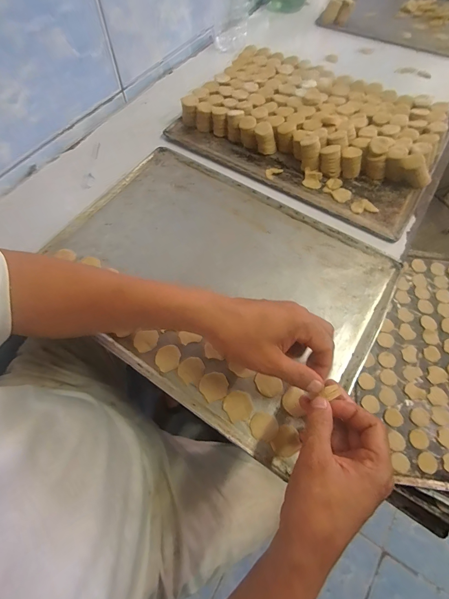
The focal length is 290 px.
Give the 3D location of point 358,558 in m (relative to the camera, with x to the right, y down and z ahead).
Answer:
(0.423, 0.818, 0.910)

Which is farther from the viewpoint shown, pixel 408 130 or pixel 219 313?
pixel 408 130

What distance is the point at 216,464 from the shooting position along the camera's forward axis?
0.494 m

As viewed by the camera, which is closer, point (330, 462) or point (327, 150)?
point (330, 462)

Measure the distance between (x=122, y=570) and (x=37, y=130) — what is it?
616mm

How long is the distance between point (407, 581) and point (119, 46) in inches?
60.97

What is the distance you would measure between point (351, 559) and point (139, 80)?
4.734ft

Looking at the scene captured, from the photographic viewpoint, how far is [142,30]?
564mm

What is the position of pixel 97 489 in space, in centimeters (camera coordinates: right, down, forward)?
(-13.2, 19.9, 30.2)

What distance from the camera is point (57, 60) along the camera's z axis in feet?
1.508

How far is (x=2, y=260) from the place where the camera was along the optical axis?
0.285 m

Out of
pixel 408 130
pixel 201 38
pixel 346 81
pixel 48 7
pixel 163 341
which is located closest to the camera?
pixel 163 341

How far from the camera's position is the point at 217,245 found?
0.446 meters

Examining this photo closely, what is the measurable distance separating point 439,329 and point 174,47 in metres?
0.815

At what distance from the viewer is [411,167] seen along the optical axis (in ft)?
1.519

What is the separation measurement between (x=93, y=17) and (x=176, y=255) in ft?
1.403

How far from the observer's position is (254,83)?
57.2 centimetres

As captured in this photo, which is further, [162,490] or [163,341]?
[162,490]

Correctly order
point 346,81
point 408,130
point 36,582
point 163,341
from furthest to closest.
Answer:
point 346,81 → point 408,130 → point 163,341 → point 36,582

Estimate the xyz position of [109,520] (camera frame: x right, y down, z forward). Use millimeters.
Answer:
(-114, 219, 286)

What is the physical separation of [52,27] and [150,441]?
65.1 cm

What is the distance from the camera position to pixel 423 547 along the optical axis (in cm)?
86.9

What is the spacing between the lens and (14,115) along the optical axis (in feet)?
1.456
